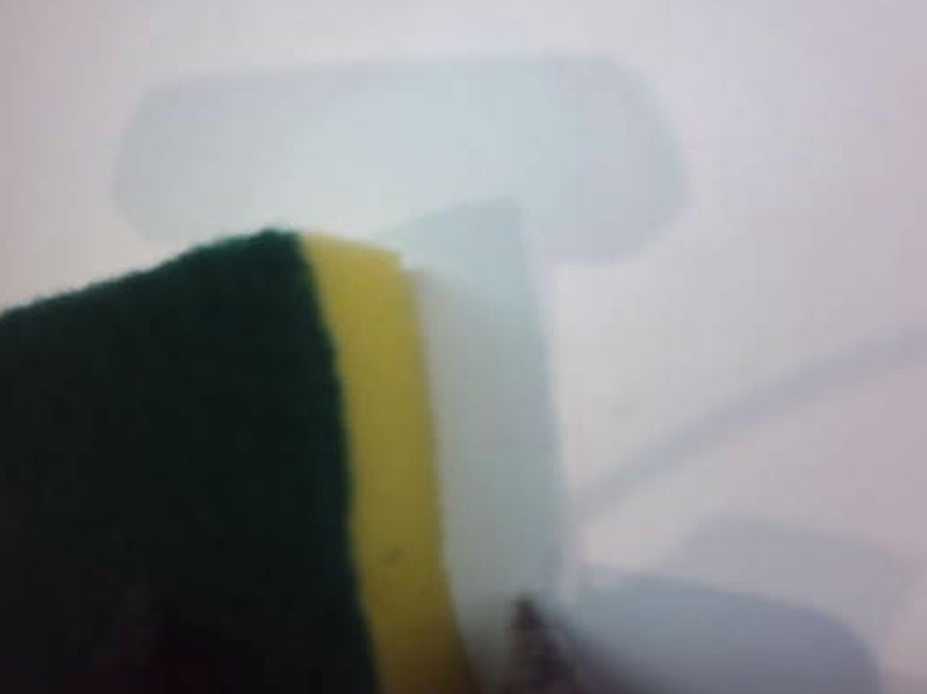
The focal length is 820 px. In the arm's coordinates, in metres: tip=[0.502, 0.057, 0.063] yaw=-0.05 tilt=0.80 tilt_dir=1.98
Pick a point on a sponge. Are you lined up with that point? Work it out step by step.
Sponge: pixel (121, 494)
Going straight down, the gripper lands at: (343, 610)
Offset right in the image ≈ -0.021 m
Offset up in the image ≈ 0.013 m
Image right, in the arm's axes = (cos(yaw), sin(yaw)) = (cos(-0.05), sin(-0.05)) = (0.999, -0.050)
Image up, in the arm's axes = (-sin(yaw), cos(yaw)) = (0.050, 0.999)
Move = offset right · image right + offset up · image up = -0.021 · (0.999, -0.050) + 0.013 · (0.050, 0.999) = (-0.020, 0.014) m
Target = tip + move = (0.502, 0.057) + (-0.020, 0.014) = (0.482, 0.071) m
Length of the move = √((-0.020)² + 0.014²) = 0.024 m
Lined up (within 0.02 m)? 0.024 ≥ 0.02, so no
